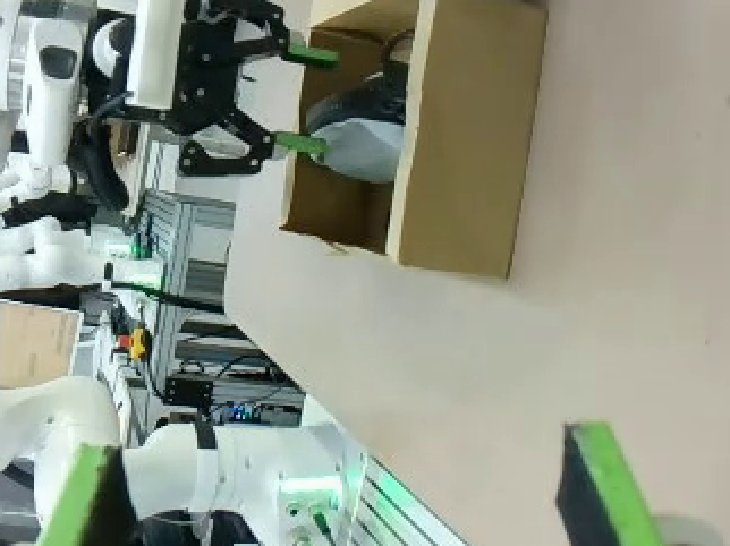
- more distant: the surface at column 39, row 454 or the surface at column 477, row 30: the surface at column 39, row 454
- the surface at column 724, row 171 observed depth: 367 millimeters
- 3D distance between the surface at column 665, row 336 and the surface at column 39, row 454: 796 millimeters
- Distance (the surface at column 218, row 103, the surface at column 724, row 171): 338 millimeters
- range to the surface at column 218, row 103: 552 millimeters
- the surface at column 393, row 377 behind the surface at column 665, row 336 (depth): 273 millimeters
